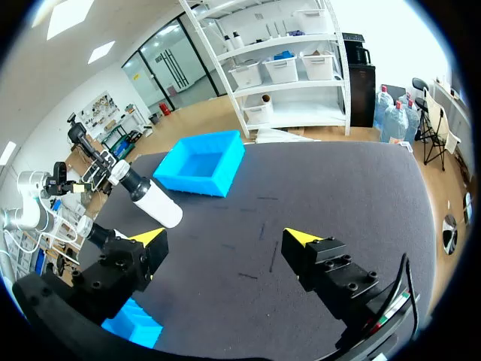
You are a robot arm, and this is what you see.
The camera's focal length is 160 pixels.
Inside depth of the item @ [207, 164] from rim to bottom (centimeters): 7 centimeters
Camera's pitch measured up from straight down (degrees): 44°
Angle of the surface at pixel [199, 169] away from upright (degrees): 90°
